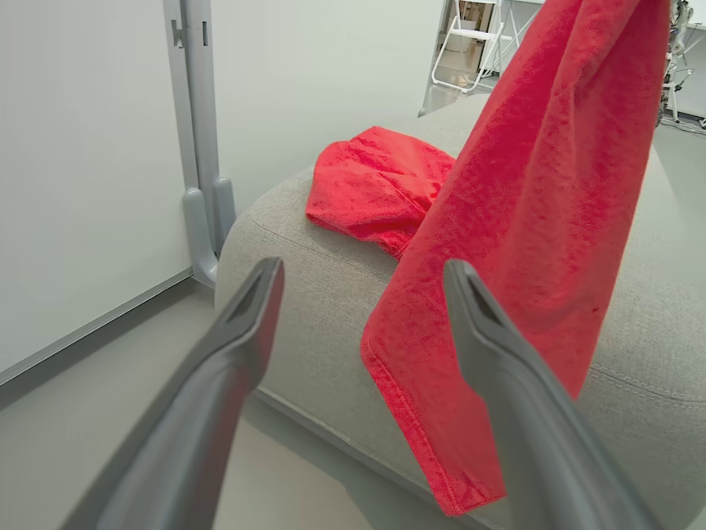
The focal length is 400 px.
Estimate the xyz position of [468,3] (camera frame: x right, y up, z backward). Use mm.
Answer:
(931, 2100, -3084)

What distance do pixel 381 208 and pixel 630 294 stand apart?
0.809 feet

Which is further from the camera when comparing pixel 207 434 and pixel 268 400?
pixel 268 400

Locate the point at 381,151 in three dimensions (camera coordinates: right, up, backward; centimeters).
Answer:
(3.3, 13.1, -45.6)

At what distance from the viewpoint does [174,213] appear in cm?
68.1

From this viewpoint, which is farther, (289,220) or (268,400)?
(268,400)

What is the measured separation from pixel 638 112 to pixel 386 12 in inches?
39.40

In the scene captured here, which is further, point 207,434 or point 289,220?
point 289,220

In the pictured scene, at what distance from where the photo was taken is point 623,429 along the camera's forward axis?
12.37 inches

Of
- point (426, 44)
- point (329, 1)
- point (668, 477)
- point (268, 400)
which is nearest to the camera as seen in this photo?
point (668, 477)

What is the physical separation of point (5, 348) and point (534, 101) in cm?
67.3

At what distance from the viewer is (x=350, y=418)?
0.446 m

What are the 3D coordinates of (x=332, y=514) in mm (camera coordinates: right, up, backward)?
(-26, -315, -509)

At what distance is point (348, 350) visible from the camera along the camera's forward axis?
0.401m

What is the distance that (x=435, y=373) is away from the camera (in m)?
0.306

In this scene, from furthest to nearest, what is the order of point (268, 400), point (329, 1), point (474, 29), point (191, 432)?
1. point (474, 29)
2. point (329, 1)
3. point (268, 400)
4. point (191, 432)

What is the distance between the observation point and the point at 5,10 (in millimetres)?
385

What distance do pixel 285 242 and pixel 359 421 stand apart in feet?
0.695

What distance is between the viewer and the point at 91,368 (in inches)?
25.14

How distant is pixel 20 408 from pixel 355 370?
0.524 meters

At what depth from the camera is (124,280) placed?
64.4 cm

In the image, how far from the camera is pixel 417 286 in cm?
28.2

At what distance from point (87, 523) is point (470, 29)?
3964 millimetres
